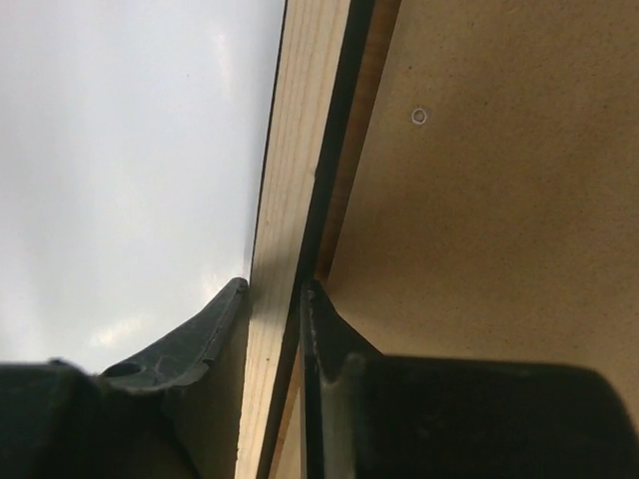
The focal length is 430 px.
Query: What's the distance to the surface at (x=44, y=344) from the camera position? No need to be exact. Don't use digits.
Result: twenty-six centimetres
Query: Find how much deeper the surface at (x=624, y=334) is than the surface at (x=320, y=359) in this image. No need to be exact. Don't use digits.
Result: four centimetres
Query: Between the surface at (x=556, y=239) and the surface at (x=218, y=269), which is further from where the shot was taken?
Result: the surface at (x=218, y=269)
